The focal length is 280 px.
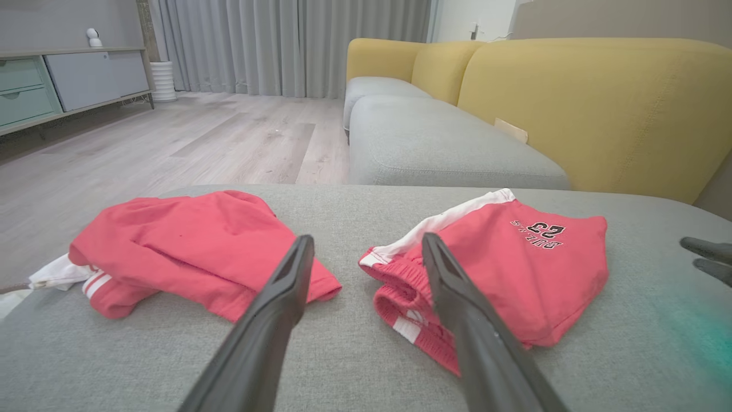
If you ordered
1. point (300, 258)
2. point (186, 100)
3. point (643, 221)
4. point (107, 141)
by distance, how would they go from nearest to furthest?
point (300, 258), point (643, 221), point (107, 141), point (186, 100)

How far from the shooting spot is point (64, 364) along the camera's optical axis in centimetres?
18.9

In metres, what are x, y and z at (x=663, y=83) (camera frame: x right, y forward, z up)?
(0.652, 0.570, 0.295)

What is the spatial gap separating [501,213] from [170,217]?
385 millimetres

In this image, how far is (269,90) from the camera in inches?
138.43

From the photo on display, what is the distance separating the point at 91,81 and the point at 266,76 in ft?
6.410

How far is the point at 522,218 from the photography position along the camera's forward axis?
0.374m

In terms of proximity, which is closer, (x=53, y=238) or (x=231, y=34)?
(x=53, y=238)

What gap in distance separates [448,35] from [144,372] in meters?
3.218

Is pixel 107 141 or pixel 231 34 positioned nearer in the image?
pixel 107 141

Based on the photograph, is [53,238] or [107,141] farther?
[107,141]

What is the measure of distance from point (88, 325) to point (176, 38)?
413.5 centimetres

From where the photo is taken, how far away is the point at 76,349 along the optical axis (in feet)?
0.653

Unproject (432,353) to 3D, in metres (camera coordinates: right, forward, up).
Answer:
(0.050, 0.206, -0.100)

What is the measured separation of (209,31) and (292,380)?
13.529ft

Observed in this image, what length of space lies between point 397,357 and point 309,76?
385.3cm

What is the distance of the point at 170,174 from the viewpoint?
52.19 inches

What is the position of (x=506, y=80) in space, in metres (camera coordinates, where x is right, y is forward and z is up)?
(0.583, 1.135, 0.568)

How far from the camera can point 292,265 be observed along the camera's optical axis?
90 millimetres

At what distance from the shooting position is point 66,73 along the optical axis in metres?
1.584

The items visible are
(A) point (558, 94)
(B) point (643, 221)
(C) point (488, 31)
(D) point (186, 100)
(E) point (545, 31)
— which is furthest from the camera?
(D) point (186, 100)

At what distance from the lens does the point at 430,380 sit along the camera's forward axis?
0.196 m

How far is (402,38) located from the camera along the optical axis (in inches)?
132.27
